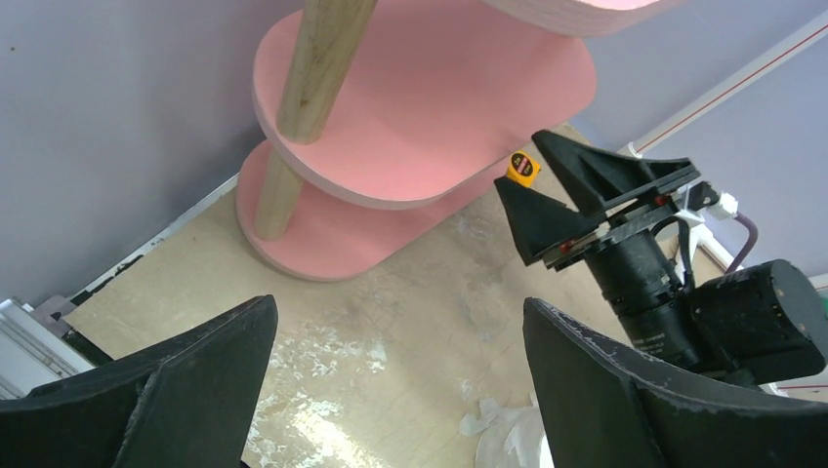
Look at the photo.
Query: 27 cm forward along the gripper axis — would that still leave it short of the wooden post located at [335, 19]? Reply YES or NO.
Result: NO.
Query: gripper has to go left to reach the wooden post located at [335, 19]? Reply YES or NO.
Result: YES.
